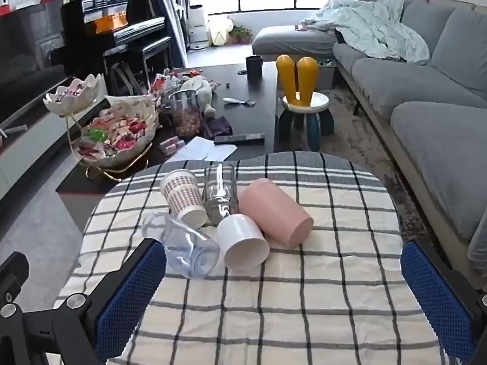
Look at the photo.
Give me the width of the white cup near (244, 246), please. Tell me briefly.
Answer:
Width-wise, the white cup near (244, 246) comes in at 6.0 centimeters.
